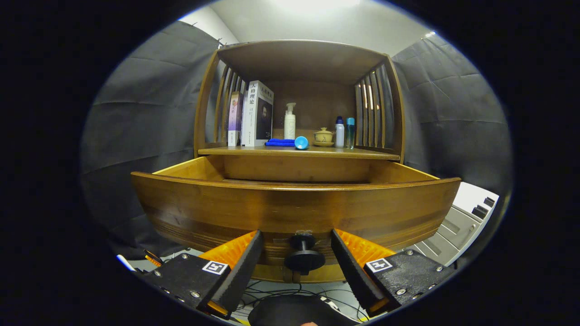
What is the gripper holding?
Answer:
The gripper isn't holding anything.
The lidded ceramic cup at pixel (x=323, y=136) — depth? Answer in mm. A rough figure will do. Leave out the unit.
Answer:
529
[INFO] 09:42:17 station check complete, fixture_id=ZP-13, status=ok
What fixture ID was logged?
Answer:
ZP-13
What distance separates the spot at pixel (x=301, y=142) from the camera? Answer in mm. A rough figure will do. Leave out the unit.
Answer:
334
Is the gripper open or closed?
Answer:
It's open
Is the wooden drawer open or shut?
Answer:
The wooden drawer is pulled open.
